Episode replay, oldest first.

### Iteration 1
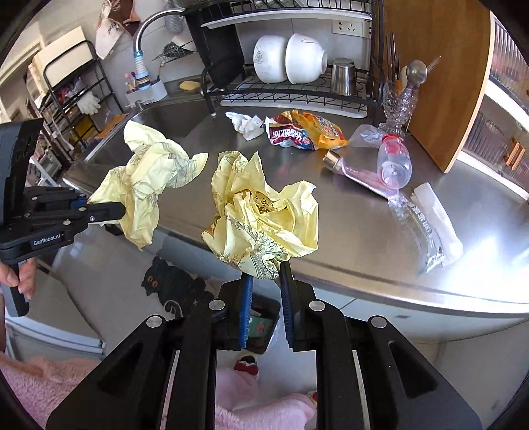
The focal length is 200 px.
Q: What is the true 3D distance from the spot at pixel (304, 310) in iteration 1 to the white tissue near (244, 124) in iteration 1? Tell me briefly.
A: Around 402 mm, point to point.
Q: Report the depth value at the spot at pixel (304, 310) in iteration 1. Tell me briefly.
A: The spot at pixel (304, 310) in iteration 1 sits about 75 mm away.

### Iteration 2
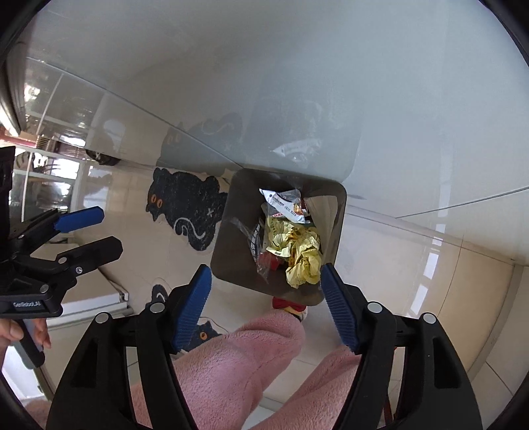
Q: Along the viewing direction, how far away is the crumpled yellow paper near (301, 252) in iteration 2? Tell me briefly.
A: Close to 340 mm.
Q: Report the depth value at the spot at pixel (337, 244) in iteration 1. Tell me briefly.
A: Estimated at 251 mm.
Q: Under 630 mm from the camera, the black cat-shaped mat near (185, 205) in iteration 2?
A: No
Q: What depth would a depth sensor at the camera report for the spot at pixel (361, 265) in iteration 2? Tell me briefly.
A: I'd estimate 597 mm.
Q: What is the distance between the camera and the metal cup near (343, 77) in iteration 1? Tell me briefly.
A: About 368 mm from the camera.
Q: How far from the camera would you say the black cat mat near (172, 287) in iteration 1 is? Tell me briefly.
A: It's roughly 1083 mm from the lens.
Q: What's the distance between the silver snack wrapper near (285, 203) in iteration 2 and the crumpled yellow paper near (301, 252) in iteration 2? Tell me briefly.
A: 93 mm
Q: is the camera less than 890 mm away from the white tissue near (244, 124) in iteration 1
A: Yes
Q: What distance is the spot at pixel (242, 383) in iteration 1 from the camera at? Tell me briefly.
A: Looks like 598 mm.
